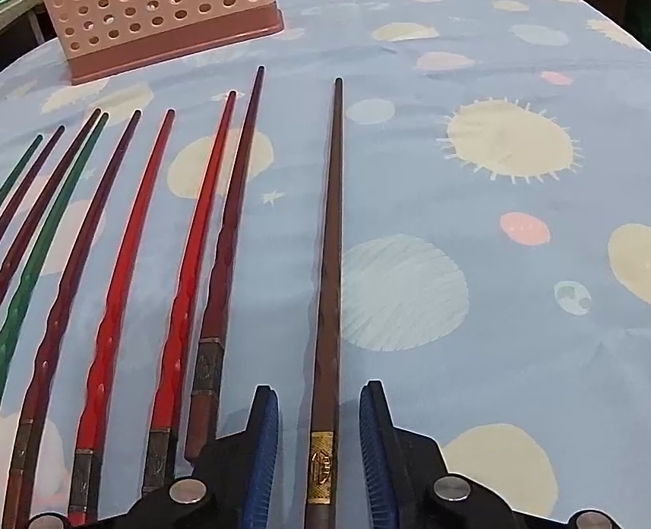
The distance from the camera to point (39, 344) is fifteen centimetres.
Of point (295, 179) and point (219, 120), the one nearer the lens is point (295, 179).
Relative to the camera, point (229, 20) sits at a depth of thirty-three centimetres.
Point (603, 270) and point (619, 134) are ten centimetres apart.
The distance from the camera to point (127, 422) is thirteen centimetres.
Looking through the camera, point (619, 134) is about twenty centimetres away.
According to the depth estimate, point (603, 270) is fifteen centimetres from the camera.
